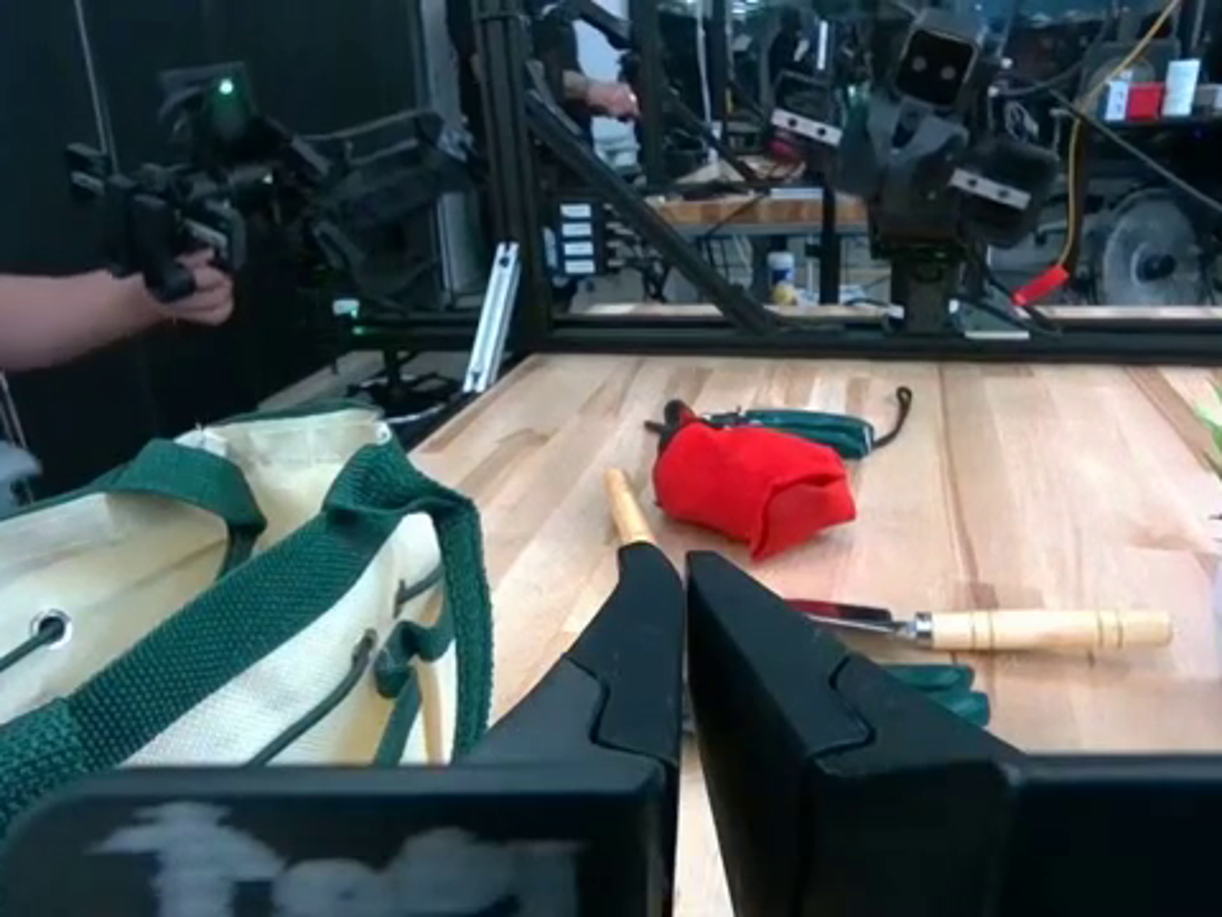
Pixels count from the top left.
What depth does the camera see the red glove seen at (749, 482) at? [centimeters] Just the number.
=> 42.6
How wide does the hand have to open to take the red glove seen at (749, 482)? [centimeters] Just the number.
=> 6.1
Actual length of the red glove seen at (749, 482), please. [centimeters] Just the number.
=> 10.4
